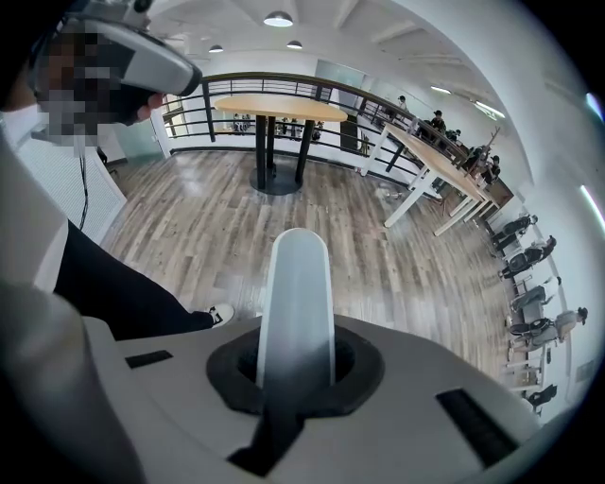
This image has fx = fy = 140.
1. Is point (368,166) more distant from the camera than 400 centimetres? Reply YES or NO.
NO
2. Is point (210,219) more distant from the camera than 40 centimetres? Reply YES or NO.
YES
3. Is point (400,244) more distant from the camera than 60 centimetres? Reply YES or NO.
YES
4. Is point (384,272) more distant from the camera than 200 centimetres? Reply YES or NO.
NO
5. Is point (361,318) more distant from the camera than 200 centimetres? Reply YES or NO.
NO
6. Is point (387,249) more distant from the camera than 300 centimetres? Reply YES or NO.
NO
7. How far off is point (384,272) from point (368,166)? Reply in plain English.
approx 136.9 centimetres
